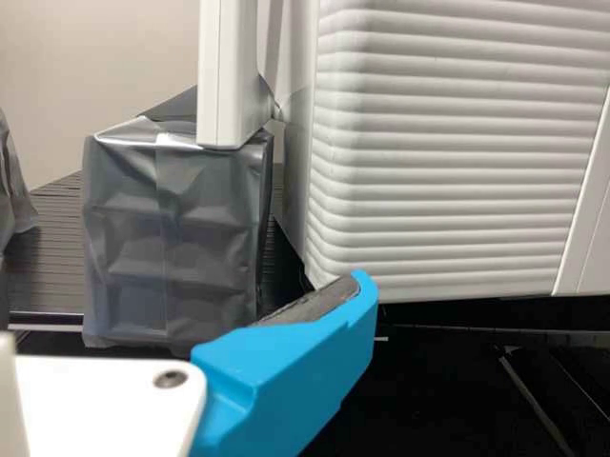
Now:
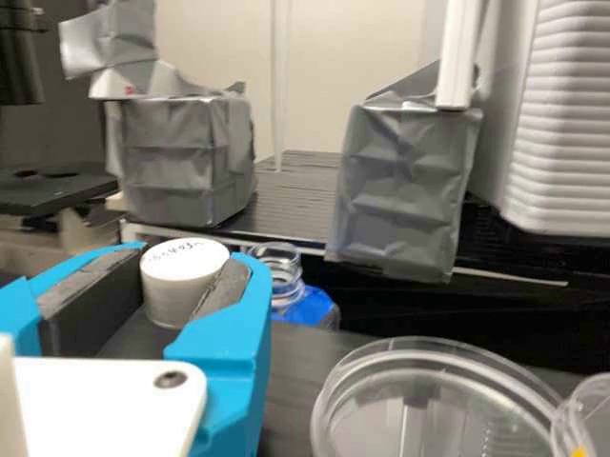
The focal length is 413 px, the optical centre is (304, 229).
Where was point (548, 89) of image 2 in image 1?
[333, 127]
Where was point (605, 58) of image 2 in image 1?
[395, 88]
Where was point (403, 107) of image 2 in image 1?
[157, 141]
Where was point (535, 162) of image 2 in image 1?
[327, 218]
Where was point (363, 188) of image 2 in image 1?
[121, 252]
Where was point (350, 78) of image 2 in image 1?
[184, 72]
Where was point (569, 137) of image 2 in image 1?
[361, 189]
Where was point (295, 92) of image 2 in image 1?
[120, 86]
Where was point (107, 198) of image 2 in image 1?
out of view
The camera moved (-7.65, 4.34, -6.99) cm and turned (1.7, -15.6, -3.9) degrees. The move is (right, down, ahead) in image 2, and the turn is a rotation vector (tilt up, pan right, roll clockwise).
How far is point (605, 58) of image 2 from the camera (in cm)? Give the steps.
Same point in image 1: (395, 88)
Lens distortion: small
With the camera's turn undone = (395, 88) rotated by (-1.7, 15.6, 3.9) degrees = (533, 98)
Disparity in x = 533 − 605 = -72 px
Pixels from centre = 533 − 304 = 229 px
Depth = (focal length × move right − pixels from centre × move ahead) / disparity = (413 × (-7.65) − 229 × (-6.99)) / (-72) = (-3159.45 − (-1600.71)) / (-72) = -1558.74 / (-72) = 21.6 cm
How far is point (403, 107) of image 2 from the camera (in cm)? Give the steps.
Same point in image 1: (157, 141)
Lens distortion: small
With the camera's turn undone = (157, 141) rotated by (-1.7, 15.6, 3.9) degrees = (281, 153)
Disparity in x = 281 − 403 = -122 px
Pixels from centre = 281 − 304 = -23 px
Depth = (focal length × move right − pixels from centre × move ahead) / disparity = (413 × (-7.65) − (-23) × (-6.99)) / (-122) = (-3159.45 − 160.77) / (-122) = -3320.22 / (-122) = 27.2 cm
